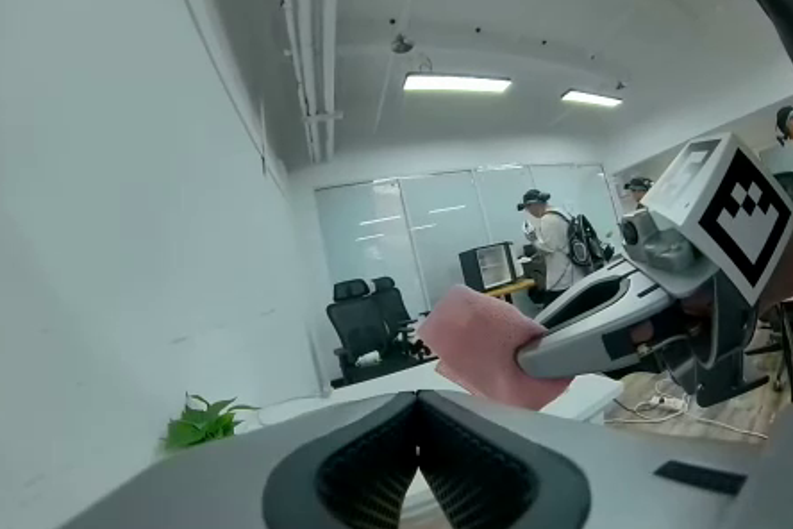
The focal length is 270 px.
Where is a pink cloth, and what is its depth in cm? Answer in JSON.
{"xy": [474, 333], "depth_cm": 19.3}
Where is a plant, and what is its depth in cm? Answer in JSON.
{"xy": [213, 422], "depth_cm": 41.6}
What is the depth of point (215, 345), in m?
0.675
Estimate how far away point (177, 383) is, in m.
0.455
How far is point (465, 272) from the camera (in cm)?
301.8
